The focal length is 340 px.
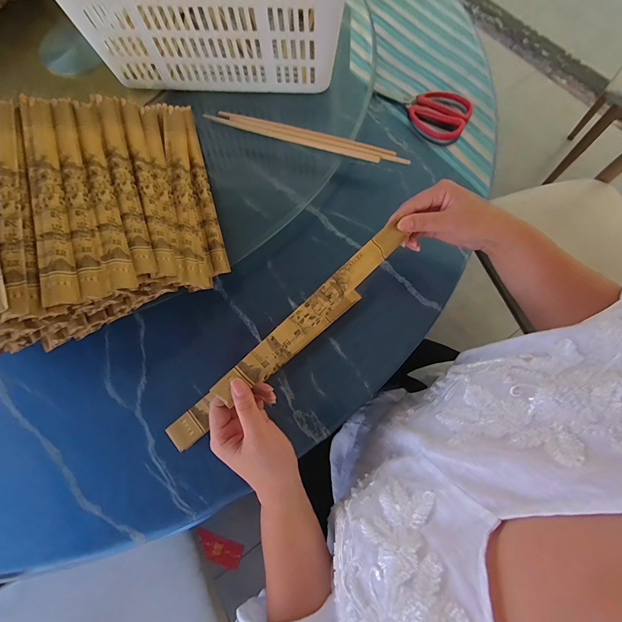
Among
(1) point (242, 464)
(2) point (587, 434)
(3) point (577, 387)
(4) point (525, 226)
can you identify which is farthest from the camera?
(4) point (525, 226)

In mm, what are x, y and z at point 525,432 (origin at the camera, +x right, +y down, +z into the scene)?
(149, 85, 237)

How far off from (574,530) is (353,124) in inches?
21.02

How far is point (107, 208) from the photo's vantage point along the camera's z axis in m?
0.355

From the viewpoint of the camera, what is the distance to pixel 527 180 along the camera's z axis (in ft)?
4.946

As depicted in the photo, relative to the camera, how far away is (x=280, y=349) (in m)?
0.330

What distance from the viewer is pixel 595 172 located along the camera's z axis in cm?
146.3

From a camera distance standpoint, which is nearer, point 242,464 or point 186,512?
point 242,464

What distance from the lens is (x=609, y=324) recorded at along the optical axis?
0.815 ft

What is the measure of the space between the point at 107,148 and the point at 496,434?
484 mm

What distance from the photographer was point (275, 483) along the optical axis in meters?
0.316

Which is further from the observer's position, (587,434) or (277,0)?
(277,0)

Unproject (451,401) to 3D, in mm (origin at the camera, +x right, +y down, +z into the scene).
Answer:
(131, 84, 315)

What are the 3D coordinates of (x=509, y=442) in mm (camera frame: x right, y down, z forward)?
(139, 92, 237)

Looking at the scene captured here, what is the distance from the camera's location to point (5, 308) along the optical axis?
0.286 meters

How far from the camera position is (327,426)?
38.6cm

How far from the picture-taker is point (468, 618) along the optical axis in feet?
0.602

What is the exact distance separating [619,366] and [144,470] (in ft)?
1.445

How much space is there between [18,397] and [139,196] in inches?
11.10

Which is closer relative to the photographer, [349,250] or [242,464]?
[242,464]

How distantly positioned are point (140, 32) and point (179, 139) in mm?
140

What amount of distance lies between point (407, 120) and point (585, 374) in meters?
0.443

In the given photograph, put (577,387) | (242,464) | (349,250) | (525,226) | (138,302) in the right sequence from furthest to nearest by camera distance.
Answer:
(349,250)
(138,302)
(525,226)
(242,464)
(577,387)
